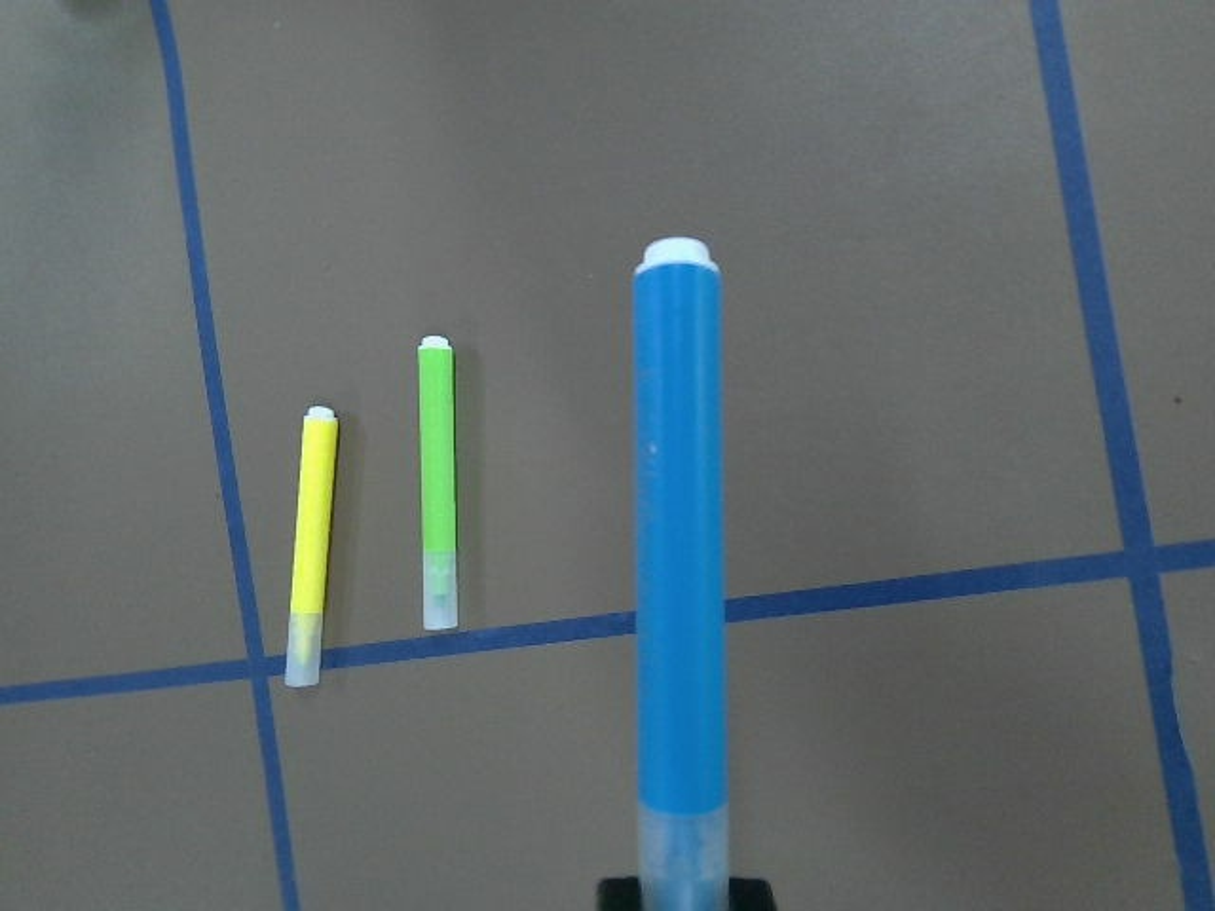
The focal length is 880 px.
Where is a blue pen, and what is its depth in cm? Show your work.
Location: (676, 283)
Opposite edges: (639, 574), (722, 573)
Span in the image = √((722 - 639)² + (574 - 573)²) = 83 px
Actual span ≈ 1.4 cm
Depth = focal length × actual span / span in the image = 880 × 1.4 / 83 = 14.8 cm
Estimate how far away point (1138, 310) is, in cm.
32.4
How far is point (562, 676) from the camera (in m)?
0.389
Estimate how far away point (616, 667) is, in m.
0.382
